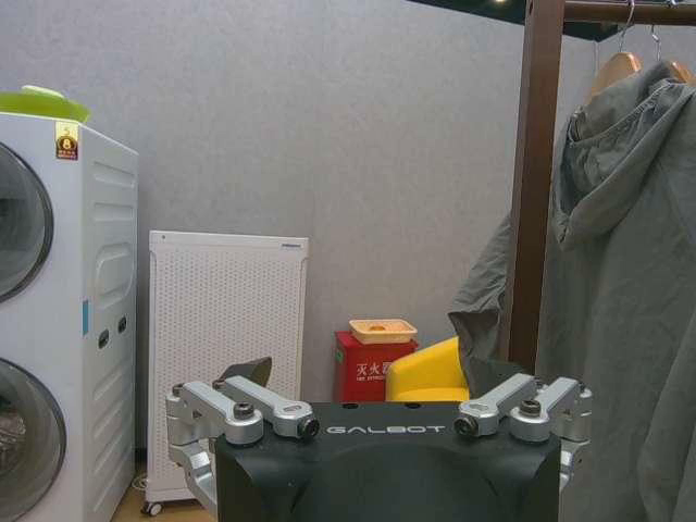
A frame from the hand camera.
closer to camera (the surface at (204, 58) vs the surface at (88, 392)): the surface at (88, 392)
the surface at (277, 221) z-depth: 1.48 metres
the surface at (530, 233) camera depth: 0.44 metres
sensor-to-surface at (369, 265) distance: 1.62 metres
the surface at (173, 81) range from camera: 1.26 metres
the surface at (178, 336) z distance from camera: 1.18 metres
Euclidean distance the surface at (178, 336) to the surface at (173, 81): 0.84 metres
